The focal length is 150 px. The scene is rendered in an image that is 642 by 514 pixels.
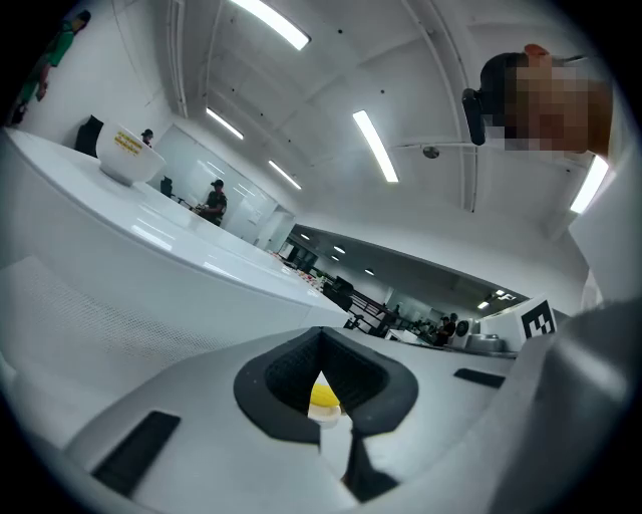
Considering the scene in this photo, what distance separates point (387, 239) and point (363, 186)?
1.71 metres

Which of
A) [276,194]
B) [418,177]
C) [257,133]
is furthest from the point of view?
[276,194]

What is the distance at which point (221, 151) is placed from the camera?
11.753ft

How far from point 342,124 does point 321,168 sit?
175.8cm

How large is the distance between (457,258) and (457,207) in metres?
1.05

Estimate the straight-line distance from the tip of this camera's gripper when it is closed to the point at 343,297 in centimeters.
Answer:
182.0

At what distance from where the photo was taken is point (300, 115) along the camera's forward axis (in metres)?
2.72

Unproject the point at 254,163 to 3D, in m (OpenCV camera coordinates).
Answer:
(-2.158, -2.983, 4.330)

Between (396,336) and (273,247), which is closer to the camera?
(396,336)

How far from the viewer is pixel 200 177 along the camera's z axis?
3447 millimetres

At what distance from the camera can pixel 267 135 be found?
3599 millimetres

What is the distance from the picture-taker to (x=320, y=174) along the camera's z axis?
14.734 feet

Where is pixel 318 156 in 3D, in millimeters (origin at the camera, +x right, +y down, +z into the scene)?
(-40, -2721, 3797)

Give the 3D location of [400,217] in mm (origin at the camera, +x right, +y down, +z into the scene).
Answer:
(1804, -812, 3103)

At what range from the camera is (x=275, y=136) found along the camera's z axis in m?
3.64

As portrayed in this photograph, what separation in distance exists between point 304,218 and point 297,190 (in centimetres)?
122.2

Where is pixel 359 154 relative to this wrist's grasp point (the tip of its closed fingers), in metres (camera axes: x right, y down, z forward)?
(0.870, -2.260, 2.838)

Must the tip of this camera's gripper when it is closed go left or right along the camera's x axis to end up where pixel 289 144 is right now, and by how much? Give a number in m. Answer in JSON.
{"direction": "left", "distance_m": 0.917}

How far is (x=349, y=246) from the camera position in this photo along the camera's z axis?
17.042ft

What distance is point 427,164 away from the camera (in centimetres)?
213.2

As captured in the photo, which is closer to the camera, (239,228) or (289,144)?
(289,144)

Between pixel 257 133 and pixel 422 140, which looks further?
pixel 257 133

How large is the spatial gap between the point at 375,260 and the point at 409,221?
1902 mm

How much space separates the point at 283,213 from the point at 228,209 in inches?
77.65

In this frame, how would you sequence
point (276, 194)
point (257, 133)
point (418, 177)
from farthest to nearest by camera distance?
point (276, 194) → point (257, 133) → point (418, 177)

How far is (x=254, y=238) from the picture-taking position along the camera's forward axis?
509.5 cm

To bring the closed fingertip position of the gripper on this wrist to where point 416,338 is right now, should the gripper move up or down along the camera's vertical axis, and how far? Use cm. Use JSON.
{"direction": "down", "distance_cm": 149.8}
